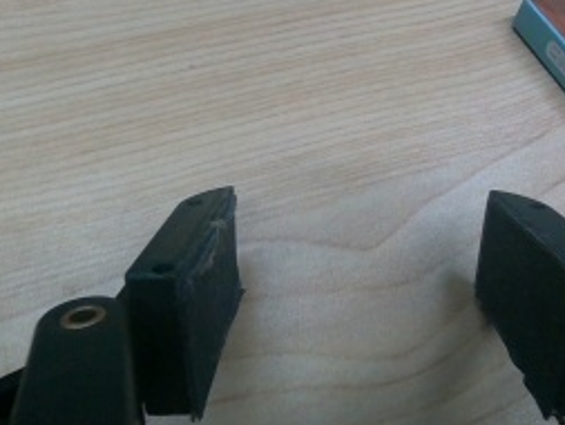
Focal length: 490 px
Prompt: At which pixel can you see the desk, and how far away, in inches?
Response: (177, 79), 6in

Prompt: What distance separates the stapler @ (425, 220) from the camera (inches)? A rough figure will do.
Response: I can't answer that: there isn't a stapler in the photo.

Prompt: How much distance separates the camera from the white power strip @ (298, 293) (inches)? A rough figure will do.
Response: I don't see the white power strip anywhere in the frame.

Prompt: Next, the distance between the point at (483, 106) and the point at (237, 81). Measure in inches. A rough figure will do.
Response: 3in

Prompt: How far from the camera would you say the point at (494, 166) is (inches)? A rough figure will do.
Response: Around 5in.

